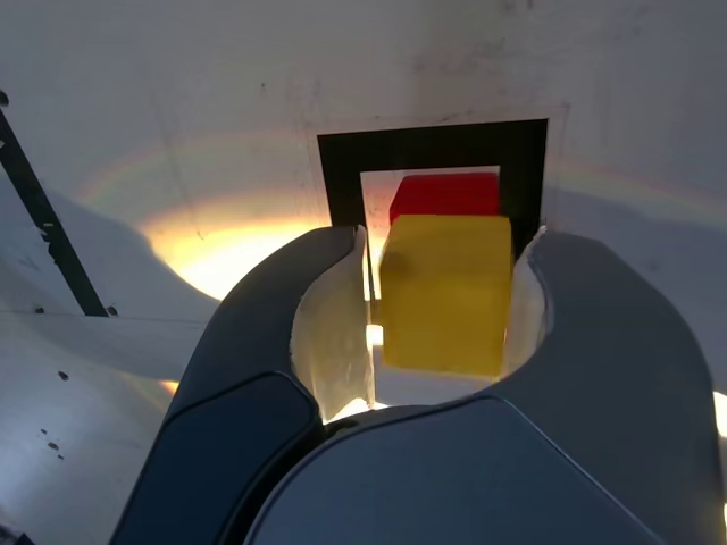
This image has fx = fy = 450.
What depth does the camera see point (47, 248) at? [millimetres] Around 277mm.
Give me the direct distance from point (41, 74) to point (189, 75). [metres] Around 0.081m.
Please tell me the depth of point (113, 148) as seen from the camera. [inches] Around 9.0in.
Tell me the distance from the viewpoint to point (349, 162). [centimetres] Around 20.3cm.
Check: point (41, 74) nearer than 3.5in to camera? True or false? False.
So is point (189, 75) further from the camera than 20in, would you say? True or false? False.
